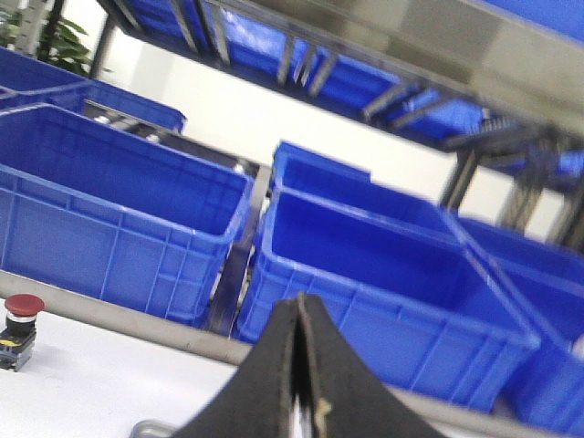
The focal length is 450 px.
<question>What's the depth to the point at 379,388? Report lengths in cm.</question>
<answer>Approx. 7.5 centimeters.</answer>
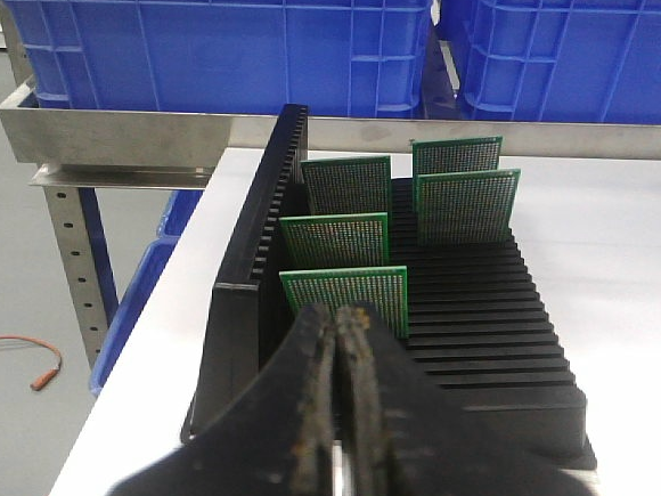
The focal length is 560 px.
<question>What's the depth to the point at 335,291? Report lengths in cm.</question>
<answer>Approx. 27.4 centimeters.</answer>
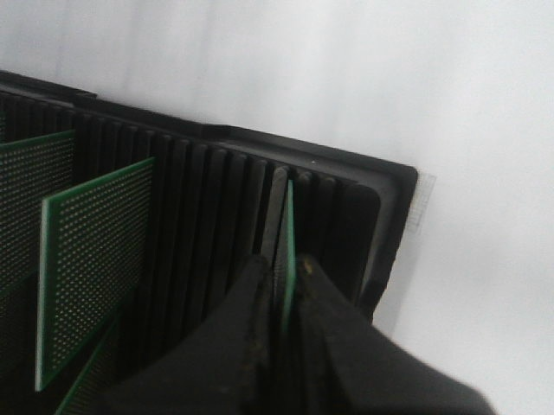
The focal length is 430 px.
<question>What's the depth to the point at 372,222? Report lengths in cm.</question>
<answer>Approx. 15.0 centimeters.</answer>
